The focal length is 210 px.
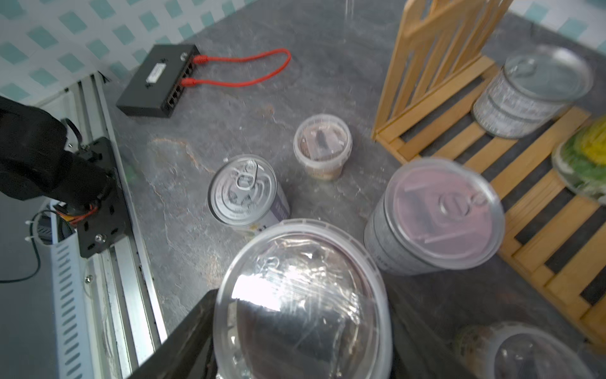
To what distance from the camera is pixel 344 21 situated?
1.404 ft

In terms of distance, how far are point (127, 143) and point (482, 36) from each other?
0.582m

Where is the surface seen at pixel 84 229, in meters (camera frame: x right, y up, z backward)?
(-0.321, -0.054, -0.307)

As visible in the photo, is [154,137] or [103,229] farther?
[154,137]

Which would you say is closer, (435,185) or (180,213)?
(435,185)

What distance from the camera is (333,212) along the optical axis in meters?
0.284

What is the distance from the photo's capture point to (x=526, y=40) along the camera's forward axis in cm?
35.5

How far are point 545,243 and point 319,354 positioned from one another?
0.928ft

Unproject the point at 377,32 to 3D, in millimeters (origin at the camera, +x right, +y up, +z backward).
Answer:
(142, 281, -403)

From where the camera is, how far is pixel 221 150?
343mm

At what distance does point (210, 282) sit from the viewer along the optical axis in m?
0.268

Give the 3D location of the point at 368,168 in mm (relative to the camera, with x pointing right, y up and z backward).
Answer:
(92, 29, -302)

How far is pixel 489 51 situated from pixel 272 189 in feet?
1.397

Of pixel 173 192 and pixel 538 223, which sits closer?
pixel 538 223

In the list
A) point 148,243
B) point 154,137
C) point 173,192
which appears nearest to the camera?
point 148,243

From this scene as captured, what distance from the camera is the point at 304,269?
0.090 meters

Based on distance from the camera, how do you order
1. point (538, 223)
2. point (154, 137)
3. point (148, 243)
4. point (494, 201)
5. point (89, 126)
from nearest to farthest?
1. point (494, 201)
2. point (538, 223)
3. point (148, 243)
4. point (154, 137)
5. point (89, 126)

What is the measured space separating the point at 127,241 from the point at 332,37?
1.577 feet

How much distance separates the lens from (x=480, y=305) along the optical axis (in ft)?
0.753

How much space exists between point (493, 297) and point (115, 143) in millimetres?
590

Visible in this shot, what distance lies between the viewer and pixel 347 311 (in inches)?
3.29

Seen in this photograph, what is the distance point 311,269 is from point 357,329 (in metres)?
0.026

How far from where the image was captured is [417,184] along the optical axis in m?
0.165
